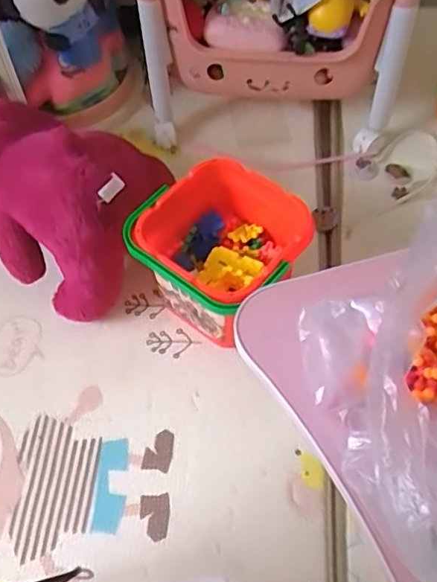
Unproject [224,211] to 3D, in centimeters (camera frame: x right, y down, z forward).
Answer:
(0.7, -10.5, 77.3)

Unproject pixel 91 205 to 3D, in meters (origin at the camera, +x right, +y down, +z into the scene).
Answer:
(-0.154, -0.104, 0.697)

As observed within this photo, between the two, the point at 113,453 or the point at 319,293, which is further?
the point at 113,453

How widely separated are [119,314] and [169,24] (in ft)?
1.359

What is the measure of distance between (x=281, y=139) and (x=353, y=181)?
0.142m

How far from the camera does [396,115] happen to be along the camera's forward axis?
965mm

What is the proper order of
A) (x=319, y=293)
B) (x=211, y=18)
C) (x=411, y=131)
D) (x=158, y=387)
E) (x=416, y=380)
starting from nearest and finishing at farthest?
(x=416, y=380)
(x=319, y=293)
(x=158, y=387)
(x=211, y=18)
(x=411, y=131)

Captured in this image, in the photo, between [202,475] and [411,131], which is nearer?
[202,475]

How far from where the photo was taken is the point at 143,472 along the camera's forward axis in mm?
697

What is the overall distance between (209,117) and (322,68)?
226mm

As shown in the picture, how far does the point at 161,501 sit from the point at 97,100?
2.140 feet

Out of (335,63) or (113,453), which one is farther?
(335,63)

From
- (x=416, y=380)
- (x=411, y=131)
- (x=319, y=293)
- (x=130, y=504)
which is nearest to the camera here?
(x=416, y=380)

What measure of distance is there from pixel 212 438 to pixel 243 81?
0.532 metres

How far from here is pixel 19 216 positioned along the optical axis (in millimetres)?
725

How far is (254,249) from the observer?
2.483 feet

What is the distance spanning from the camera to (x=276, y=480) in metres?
0.694

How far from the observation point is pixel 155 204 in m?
0.702

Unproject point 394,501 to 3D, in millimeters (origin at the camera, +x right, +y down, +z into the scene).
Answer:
(101, 121, 336)

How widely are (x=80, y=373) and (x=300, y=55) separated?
537mm

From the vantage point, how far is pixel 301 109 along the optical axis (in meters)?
0.976

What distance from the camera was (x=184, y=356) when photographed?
2.557 feet

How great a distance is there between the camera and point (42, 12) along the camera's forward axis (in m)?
0.822
